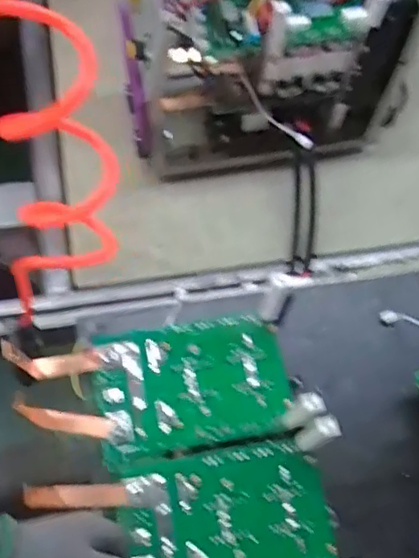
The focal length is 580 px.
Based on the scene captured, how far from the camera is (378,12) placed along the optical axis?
60.2 cm

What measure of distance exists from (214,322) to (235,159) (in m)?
0.291

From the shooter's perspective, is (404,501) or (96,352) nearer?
(96,352)

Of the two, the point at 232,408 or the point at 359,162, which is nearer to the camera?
the point at 232,408

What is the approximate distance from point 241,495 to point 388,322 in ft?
0.982

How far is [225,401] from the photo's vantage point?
50.7 centimetres

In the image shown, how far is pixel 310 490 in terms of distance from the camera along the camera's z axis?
48.4 centimetres

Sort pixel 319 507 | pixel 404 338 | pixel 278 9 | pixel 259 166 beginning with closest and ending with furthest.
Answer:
pixel 319 507
pixel 278 9
pixel 404 338
pixel 259 166

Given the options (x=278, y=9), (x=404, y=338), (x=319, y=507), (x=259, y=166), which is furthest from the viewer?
(x=259, y=166)

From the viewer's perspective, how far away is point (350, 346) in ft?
2.194

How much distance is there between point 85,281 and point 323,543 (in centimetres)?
40.4

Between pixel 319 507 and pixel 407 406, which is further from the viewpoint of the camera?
pixel 407 406

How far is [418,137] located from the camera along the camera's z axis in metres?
0.839

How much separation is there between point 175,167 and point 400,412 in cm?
40.6

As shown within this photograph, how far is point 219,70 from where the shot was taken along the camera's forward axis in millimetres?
719

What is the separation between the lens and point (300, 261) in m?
0.726

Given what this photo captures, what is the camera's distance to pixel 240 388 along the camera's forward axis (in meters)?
0.511

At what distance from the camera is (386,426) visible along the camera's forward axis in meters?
0.630

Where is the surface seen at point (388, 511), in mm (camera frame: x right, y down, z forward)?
(186, 242, 599)

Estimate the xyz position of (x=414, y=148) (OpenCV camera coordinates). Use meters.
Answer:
(0.282, -0.179, 0.829)

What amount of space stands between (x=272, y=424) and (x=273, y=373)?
48 mm

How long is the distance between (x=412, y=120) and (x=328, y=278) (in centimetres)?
29.5

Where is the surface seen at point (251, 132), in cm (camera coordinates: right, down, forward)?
(5.2, -18.3, 74.7)
